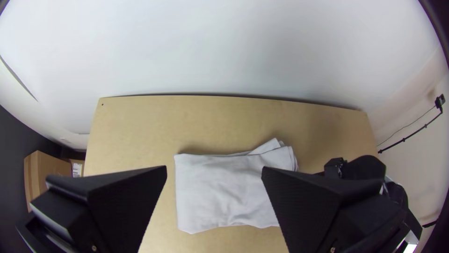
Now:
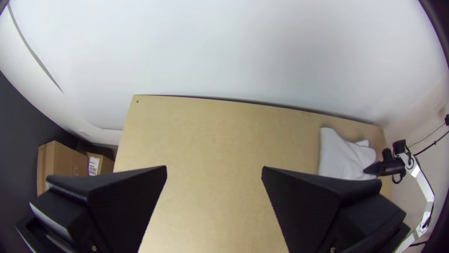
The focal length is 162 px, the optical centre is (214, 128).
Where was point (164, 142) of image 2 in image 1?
[129, 144]
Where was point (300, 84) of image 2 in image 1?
[271, 71]
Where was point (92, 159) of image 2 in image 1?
[75, 165]
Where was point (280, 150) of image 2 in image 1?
[252, 145]
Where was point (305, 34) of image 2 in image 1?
[268, 13]
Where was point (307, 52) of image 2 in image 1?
[274, 34]
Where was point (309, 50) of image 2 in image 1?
[275, 31]
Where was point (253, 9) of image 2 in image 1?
out of view
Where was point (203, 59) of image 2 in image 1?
[159, 53]
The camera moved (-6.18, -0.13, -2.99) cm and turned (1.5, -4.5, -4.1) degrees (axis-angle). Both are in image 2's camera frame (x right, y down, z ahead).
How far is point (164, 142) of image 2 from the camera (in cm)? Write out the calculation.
Same point in image 1: (129, 144)
Lens distortion: too large to triangulate
Estimated depth ~ 43.5 cm
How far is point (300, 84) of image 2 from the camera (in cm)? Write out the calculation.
Same point in image 1: (271, 71)
Lens distortion: too large to triangulate
Estimated depth ~ 42.8 cm
